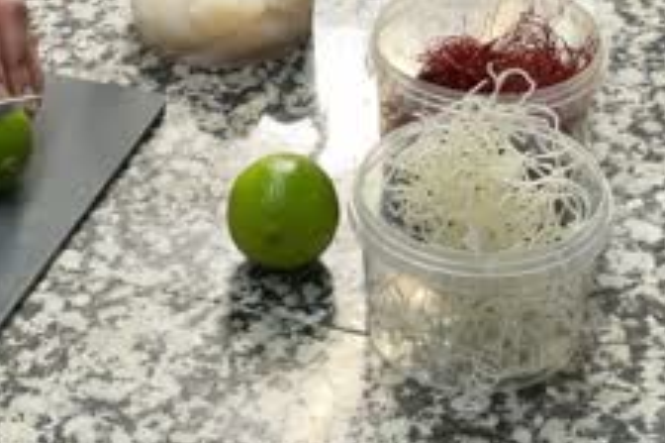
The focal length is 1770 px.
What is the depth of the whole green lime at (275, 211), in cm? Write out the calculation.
Endpoints: (282, 152), (282, 270)
Real span ≈ 5.7 cm
Span in the image = 270 - 152 = 118 px
Depth = focal length · real span / span in the image = 1770 · 5.7 / 118 = 85.5 cm
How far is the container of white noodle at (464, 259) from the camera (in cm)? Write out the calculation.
Endpoints: (480, 94), (480, 388)
Real span ≈ 13.2 cm
Span in the image = 388 - 94 = 294 px
Depth = focal length · real span / span in the image = 1770 · 13.2 / 294 = 79.5 cm
